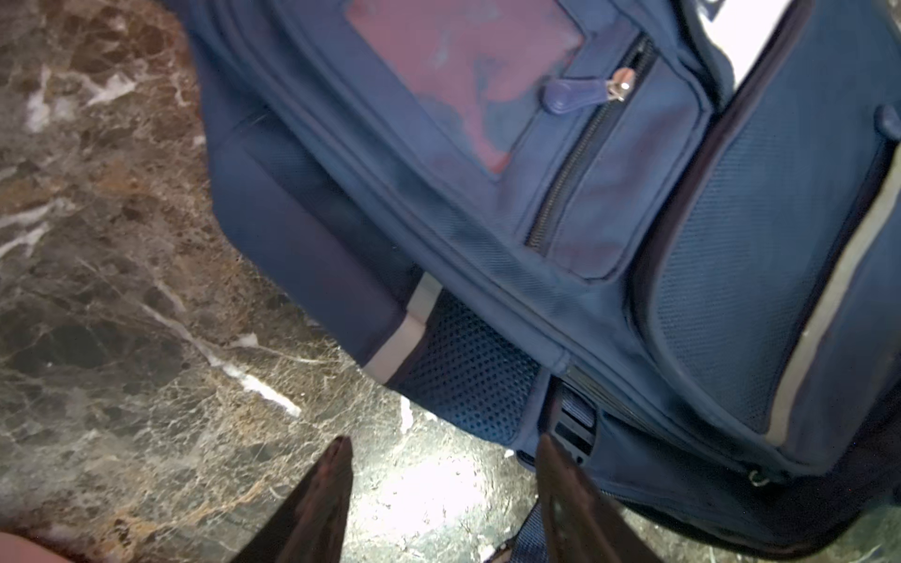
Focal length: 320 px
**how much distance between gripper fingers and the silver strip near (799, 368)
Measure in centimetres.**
Looks like 19.4 cm.

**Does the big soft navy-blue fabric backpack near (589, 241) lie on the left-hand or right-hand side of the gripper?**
Easy: right.

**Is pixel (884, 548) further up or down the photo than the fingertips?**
Pixel (884, 548) is further down in the photo.

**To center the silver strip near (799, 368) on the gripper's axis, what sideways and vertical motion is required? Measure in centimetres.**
Shift 18.3 cm right and 2.6 cm down.

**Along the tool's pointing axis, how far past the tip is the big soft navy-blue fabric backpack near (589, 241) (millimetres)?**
Approximately 62 mm.

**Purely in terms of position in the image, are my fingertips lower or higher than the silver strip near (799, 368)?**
The fingertips are lower in the image.

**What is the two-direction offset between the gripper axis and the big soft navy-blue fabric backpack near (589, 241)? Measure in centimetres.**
Move 6.2 cm right and 3.9 cm up.

